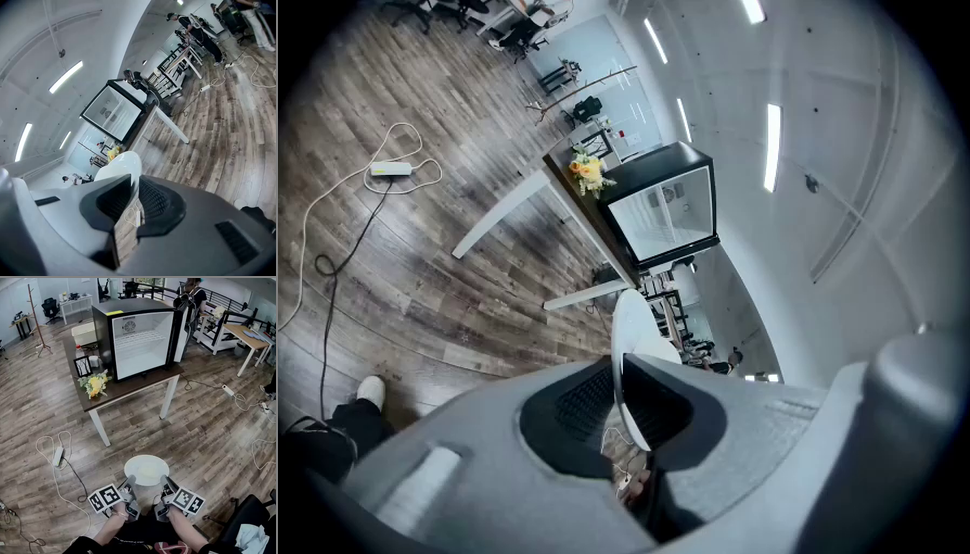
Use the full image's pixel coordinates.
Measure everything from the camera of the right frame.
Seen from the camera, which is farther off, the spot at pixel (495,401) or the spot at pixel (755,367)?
spot at pixel (755,367)
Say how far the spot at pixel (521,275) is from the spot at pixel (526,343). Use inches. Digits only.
19.0
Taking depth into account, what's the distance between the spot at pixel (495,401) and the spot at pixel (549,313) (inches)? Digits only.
51.7
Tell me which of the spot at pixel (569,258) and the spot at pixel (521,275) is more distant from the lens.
spot at pixel (569,258)
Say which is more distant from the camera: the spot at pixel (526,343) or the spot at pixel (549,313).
spot at pixel (549,313)
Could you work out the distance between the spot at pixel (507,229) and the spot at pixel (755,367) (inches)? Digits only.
203.7
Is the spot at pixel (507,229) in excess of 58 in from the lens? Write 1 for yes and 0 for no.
0
